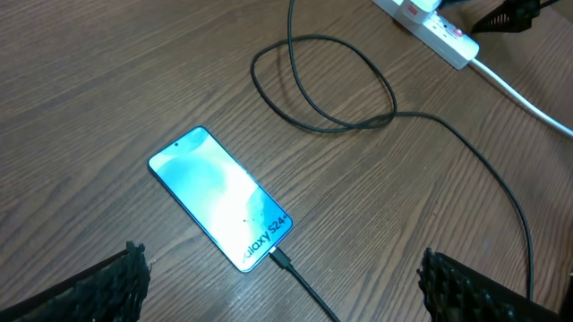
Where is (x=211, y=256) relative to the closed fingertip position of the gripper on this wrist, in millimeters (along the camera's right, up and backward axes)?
(-74, -61, -195)

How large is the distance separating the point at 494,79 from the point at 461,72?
0.056 m

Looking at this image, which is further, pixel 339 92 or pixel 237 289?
pixel 339 92

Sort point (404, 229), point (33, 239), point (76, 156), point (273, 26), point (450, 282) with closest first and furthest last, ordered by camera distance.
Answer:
point (450, 282), point (33, 239), point (76, 156), point (404, 229), point (273, 26)

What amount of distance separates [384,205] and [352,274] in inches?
3.71

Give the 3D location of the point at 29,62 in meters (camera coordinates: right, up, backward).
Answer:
(-0.299, 0.115, -0.333)

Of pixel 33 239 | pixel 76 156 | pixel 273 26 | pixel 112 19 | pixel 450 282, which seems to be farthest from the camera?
pixel 273 26

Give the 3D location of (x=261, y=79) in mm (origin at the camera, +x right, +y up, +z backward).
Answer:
(-35, 112, -395)

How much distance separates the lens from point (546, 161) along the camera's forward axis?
1.480 feet

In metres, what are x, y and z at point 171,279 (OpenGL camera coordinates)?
(-0.110, -0.112, -0.274)

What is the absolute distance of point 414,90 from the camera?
451 millimetres

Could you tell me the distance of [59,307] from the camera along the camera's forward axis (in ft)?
0.200

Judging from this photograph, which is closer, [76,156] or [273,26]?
[76,156]

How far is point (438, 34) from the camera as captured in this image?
48.6 centimetres

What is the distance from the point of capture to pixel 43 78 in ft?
1.080

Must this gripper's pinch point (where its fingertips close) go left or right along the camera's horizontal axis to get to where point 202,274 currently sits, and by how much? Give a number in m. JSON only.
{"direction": "left", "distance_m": 0.081}

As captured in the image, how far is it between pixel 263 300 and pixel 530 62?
647 millimetres

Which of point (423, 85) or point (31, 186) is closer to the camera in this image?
point (31, 186)

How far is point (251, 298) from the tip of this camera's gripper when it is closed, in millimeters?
214

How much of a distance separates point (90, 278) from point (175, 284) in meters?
0.228

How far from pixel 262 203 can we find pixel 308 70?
214 mm

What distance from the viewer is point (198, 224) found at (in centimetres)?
29.9

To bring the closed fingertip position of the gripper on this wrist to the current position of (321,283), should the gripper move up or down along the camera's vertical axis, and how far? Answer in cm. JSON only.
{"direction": "down", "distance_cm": 9.3}

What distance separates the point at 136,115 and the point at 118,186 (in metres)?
0.087

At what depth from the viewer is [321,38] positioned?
1.480 ft

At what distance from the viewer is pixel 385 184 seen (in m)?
0.369

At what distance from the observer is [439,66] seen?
19.24 inches
